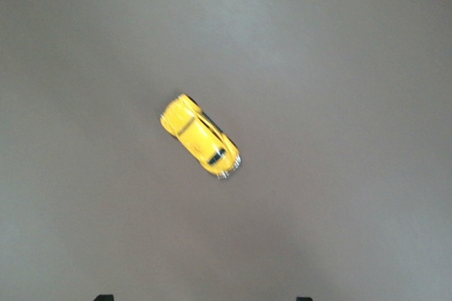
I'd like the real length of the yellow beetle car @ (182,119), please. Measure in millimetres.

Best guess, 109 mm.

